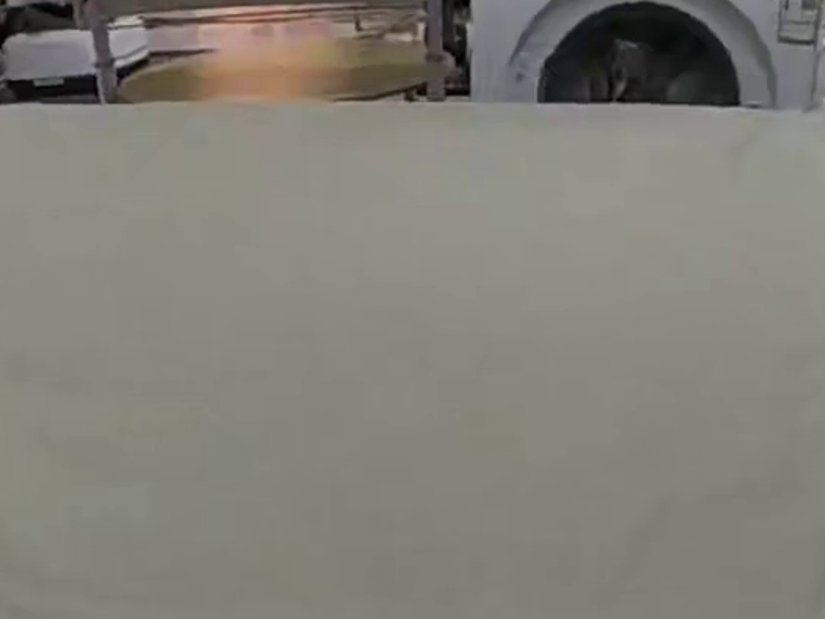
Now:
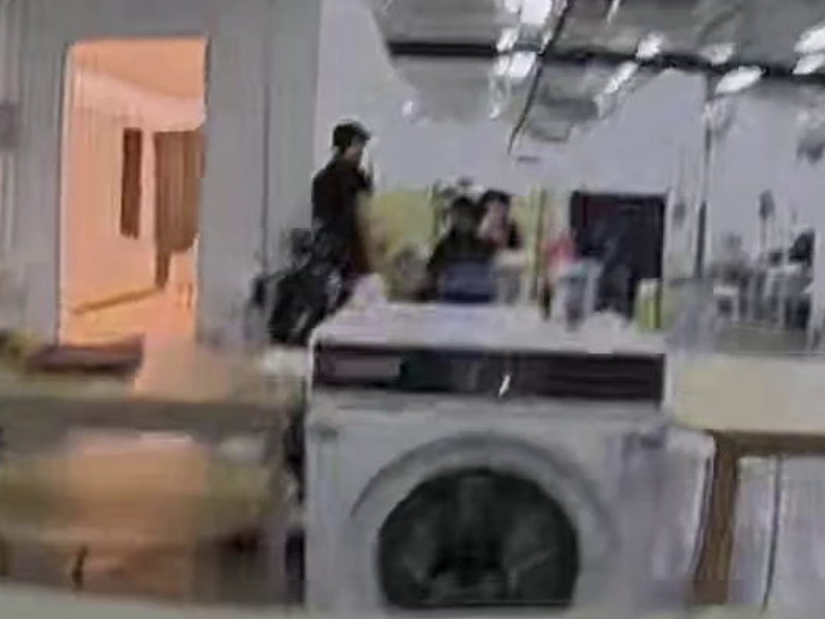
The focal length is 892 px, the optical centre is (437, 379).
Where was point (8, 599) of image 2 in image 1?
[188, 110]
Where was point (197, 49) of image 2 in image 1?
out of view
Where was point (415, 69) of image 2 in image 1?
out of view
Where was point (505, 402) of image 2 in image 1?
out of view
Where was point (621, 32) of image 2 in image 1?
out of view
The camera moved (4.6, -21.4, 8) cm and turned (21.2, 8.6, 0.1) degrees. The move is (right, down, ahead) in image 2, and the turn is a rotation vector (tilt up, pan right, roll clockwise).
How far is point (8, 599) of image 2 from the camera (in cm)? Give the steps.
In image 1: (188, 110)
Lens distortion: too large to triangulate
Depth ≈ 101.4 cm
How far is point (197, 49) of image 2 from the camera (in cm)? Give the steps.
In image 1: out of view, so can't triangulate
Depth ≈ 613.9 cm
